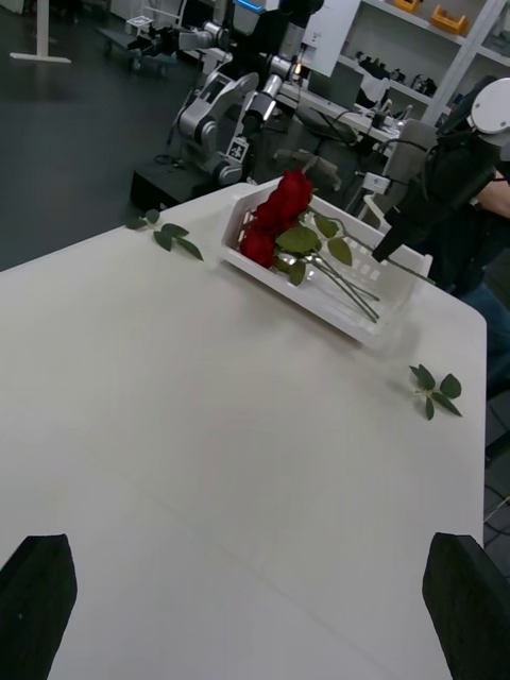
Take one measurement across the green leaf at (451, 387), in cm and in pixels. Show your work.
Physical span ≈ 3.8 cm
Endpoints: (443, 379), (459, 395)
Span in pixels = √((459 - 443)² + (395 - 379)²) = 23 px
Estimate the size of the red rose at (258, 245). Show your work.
Physical span ≈ 6.1 cm
Endpoints: (243, 237), (272, 253)
Span in pixels = √((272 - 243)² + (253 - 237)²) = 33 px
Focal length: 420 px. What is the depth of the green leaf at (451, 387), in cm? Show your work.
Distance = focal length · physical span / span in pixels = 420 · 3.8 / 23 = 69.4 cm
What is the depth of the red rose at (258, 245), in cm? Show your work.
Distance = focal length · physical span / span in pixels = 420 · 6.1 / 33 = 77.6 cm
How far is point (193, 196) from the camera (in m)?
2.313
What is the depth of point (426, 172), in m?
0.591
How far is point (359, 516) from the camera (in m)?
0.483
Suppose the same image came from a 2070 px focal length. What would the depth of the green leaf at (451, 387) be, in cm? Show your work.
Distance = focal length · physical span / span in pixels = 2070 · 3.8 / 23 = 342.0 cm
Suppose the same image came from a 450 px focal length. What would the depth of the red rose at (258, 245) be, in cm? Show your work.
Distance = focal length · physical span / span in pixels = 450 · 6.1 / 33 = 83.2 cm
